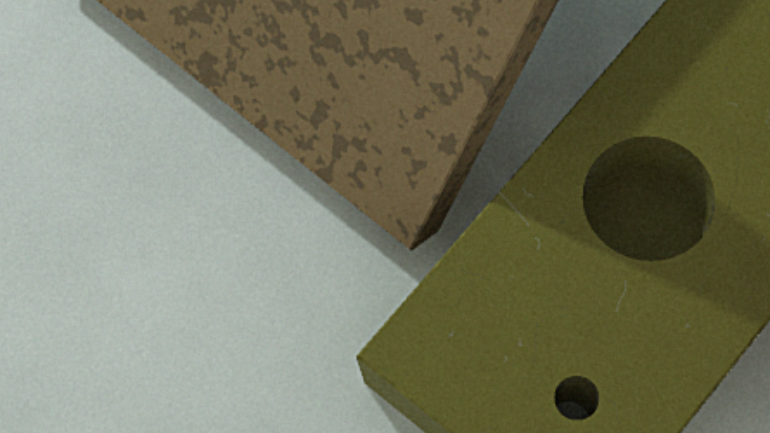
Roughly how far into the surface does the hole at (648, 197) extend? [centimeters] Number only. 1.6
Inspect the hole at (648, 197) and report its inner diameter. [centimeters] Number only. 2.7
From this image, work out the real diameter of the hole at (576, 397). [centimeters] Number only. 0.9
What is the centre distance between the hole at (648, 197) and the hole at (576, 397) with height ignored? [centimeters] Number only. 4.4
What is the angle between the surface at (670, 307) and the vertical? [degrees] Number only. 90
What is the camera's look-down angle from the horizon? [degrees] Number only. 70
